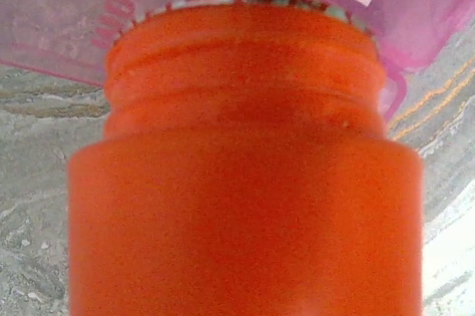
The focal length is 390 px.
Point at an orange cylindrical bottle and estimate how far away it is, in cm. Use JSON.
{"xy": [244, 201], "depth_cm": 5.0}
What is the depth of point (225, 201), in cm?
5.0
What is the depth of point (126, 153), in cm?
5.3
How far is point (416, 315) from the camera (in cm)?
6.1
